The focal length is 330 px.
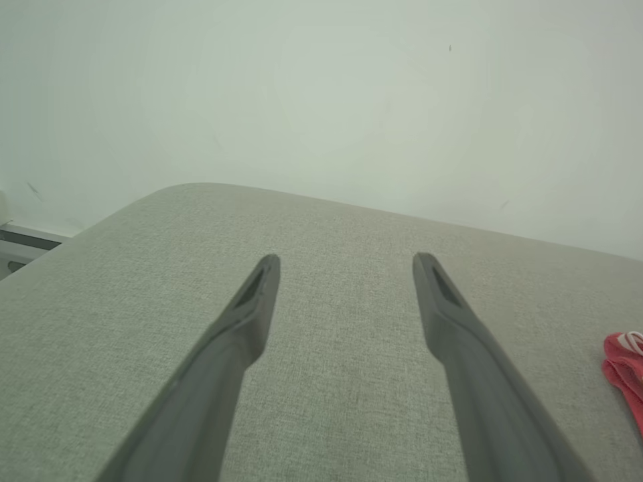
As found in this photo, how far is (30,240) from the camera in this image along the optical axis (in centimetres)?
80.8

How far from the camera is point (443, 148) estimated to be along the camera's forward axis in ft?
1.947

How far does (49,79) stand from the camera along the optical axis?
0.661 metres

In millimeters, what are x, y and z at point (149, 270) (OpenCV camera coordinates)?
(-159, 28, 307)

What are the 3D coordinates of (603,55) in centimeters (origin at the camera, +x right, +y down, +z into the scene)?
(45.7, -30.3, 48.5)

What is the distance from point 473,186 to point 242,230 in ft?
1.517

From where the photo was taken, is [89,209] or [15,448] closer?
[15,448]

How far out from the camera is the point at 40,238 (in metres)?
0.803

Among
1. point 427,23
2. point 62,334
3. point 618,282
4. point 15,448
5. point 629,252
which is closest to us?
point 15,448

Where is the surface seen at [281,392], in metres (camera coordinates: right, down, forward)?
(-0.026, 0.099, 0.208)

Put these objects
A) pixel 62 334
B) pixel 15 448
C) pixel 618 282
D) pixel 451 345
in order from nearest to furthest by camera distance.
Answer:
pixel 451 345
pixel 15 448
pixel 62 334
pixel 618 282

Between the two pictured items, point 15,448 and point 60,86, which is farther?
point 60,86

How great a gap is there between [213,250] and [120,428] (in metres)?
0.181

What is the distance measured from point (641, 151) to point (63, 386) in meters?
0.851

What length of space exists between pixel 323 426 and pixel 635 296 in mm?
398

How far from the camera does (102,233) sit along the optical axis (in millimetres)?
367

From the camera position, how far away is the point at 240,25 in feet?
1.846

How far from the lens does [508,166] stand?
587mm

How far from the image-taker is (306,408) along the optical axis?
20.1 centimetres

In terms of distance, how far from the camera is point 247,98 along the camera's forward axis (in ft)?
2.013

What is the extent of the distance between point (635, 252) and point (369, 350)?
2.363ft

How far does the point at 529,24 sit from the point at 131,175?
80.2cm

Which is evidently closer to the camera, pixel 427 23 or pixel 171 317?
pixel 171 317
